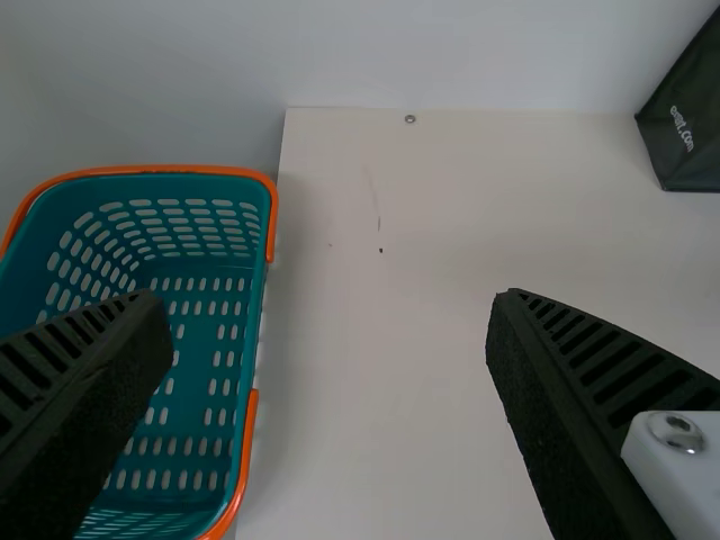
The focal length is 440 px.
Depth comparison between the spot at column 615, row 385 and the spot at column 289, row 252: which is farther?

The spot at column 289, row 252 is the more distant one.

How far back from the lens is the spot at column 75, row 154?

I'd say 26.3 inches.

Judging by depth only, is the spot at column 33, row 467 nearer to the viewer than the spot at column 455, row 73?

yes

Is the spot at column 140, row 177 more in the foreground than the spot at column 48, row 434?

no

how far apart the spot at column 455, row 73 and the spot at column 615, row 385

About 21.5 inches.

